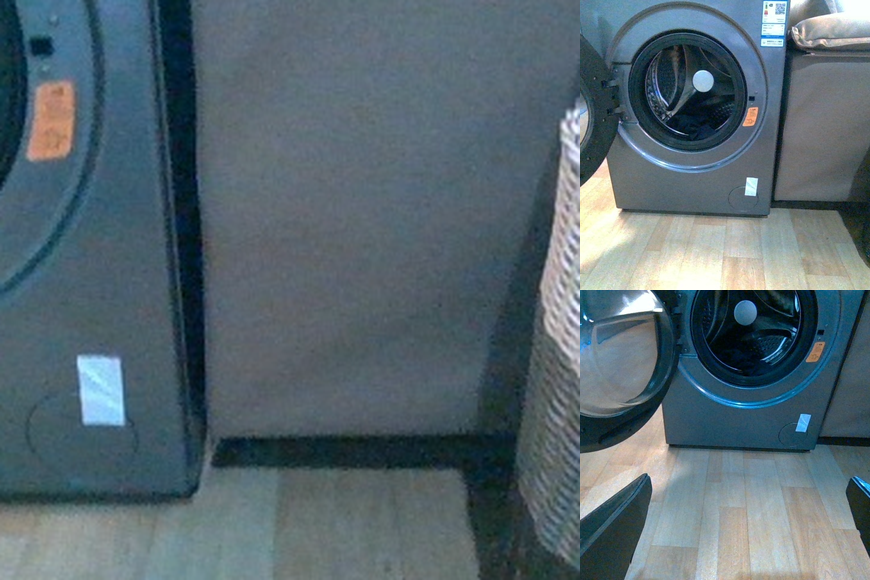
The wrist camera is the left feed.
Could you estimate how far the spot at pixel [150, 487] is from the camera? Roughly is fine. Say it as you would aloud.
ninety centimetres
Could you estimate how far the spot at pixel [87, 376] is from the camera? Roughly is fine. Say it as you would aloud.
eighty-five centimetres
Could you estimate how far the spot at pixel [435, 487] is from the camera? Roughly is fine. Say it as you would aloud.
ninety-eight centimetres
